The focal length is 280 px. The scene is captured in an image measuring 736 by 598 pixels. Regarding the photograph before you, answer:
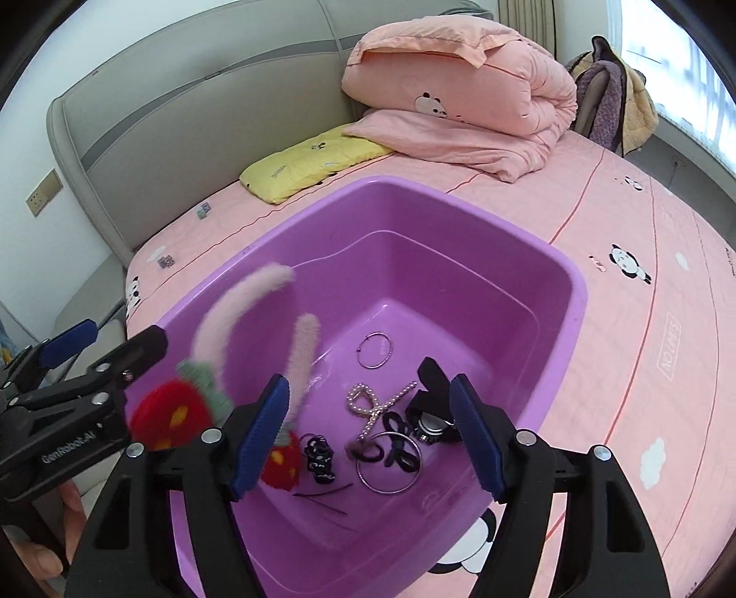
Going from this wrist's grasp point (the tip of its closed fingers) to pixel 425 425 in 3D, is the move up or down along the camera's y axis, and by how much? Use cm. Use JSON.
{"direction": "down", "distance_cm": 8.6}

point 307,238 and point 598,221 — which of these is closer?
point 307,238

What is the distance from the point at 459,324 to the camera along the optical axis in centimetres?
34.2

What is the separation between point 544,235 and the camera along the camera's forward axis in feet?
1.547

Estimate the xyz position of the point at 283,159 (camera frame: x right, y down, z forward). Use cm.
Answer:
(-24.5, -43.6, 68.8)

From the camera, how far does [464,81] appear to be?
470 mm

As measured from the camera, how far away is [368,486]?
270mm

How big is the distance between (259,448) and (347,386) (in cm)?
26.8

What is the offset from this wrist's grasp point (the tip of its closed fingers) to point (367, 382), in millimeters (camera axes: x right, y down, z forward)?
(-4, 50, 217)

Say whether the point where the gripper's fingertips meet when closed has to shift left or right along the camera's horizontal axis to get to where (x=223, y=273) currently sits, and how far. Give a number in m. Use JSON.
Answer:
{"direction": "left", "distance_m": 0.128}

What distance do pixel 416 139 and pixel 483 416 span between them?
760 millimetres

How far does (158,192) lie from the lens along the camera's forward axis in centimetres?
59.7

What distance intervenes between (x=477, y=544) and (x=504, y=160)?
75.0cm

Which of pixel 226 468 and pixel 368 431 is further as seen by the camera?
pixel 368 431

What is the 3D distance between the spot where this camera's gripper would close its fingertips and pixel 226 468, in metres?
0.078

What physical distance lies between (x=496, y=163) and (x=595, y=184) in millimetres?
381

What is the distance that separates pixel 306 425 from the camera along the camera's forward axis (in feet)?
1.047

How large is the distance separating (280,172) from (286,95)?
0.300 m

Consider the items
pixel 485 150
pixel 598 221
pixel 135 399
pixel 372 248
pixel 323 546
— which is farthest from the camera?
pixel 485 150

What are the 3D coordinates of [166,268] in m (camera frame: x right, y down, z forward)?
(-0.485, -0.108, 0.541)

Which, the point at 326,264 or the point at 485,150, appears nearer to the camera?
the point at 326,264

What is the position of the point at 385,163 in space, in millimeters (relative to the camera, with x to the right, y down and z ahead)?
(43, -414, 701)

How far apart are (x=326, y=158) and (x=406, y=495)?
768mm

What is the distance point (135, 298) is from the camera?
0.504 metres

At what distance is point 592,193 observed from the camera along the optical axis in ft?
1.849

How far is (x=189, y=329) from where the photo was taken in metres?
0.213

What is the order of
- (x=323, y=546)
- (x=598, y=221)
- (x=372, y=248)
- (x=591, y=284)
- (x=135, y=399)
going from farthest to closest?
(x=598, y=221), (x=591, y=284), (x=372, y=248), (x=323, y=546), (x=135, y=399)
